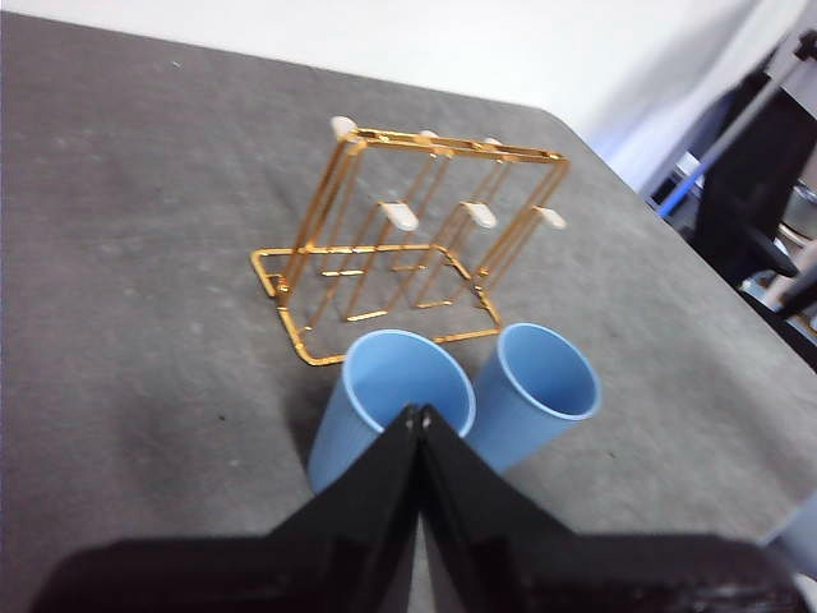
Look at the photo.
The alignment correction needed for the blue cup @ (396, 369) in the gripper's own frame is 1.4 centimeters left and 9.8 centimeters down.
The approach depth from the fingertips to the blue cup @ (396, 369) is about 22.3 centimeters.
